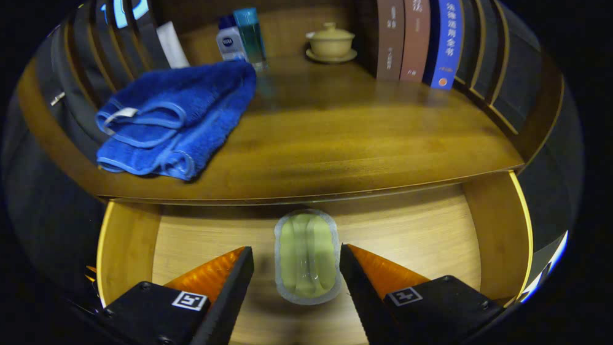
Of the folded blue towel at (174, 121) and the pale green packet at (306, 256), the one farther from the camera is the pale green packet.
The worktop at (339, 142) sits 17.2cm from the camera.
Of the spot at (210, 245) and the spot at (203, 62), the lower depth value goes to the spot at (210, 245).
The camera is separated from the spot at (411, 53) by 20.0cm.
